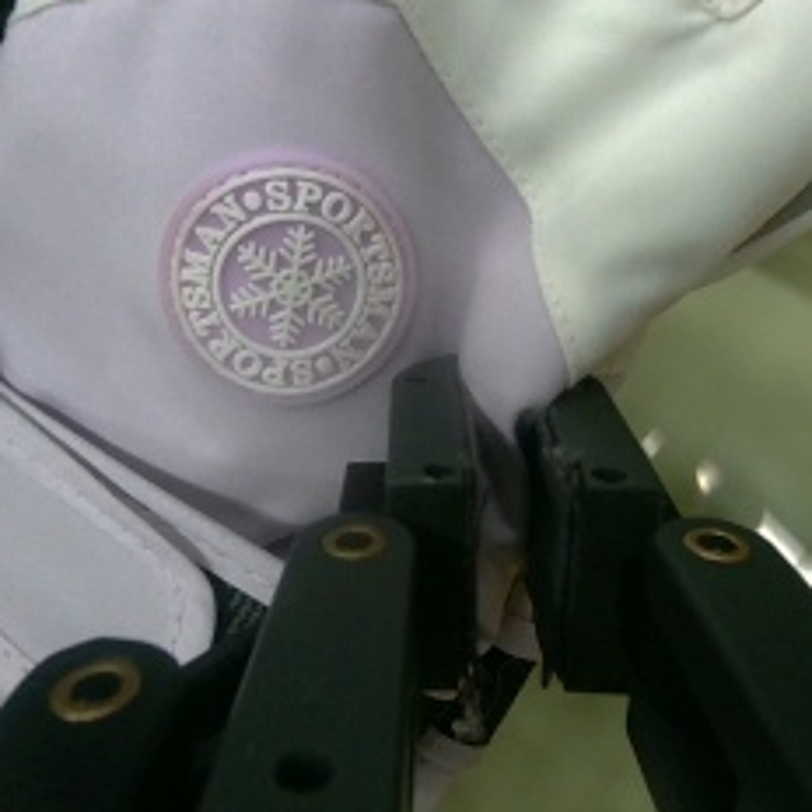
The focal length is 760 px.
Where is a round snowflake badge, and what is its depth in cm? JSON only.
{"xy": [292, 274], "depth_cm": 9.1}
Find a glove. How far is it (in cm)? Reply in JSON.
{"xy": [411, 166], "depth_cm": 9.2}
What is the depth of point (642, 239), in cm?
9.1
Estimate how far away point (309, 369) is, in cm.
9.4
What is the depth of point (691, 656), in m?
0.063
